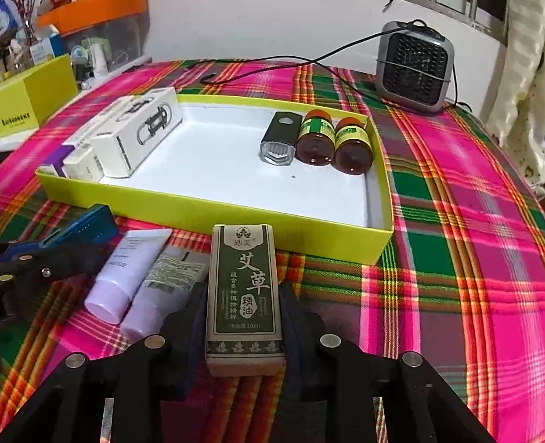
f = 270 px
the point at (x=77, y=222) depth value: 13 cm.
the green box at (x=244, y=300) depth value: 11 cm.
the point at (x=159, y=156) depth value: 23 cm.
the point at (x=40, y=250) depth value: 10 cm.
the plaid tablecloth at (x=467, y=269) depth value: 16 cm.
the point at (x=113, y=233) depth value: 15 cm.
